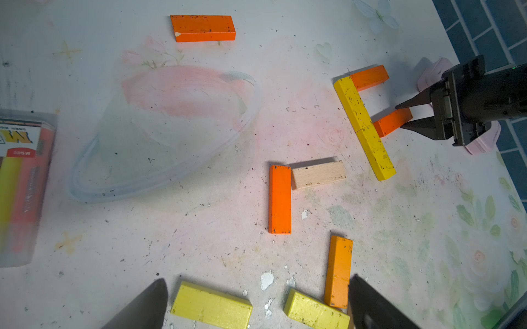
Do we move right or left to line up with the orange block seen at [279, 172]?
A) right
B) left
A
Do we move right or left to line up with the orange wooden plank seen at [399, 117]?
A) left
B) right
B
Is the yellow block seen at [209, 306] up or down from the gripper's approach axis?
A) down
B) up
A
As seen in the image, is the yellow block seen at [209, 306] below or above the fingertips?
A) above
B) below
B
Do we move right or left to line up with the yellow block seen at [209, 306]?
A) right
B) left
B
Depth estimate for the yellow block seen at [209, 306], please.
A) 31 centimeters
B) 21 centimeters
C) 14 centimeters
B
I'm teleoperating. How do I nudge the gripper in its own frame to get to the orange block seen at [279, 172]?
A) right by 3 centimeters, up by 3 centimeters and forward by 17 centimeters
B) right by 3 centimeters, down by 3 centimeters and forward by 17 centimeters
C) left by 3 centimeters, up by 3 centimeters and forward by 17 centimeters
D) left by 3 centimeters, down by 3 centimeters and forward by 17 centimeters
B
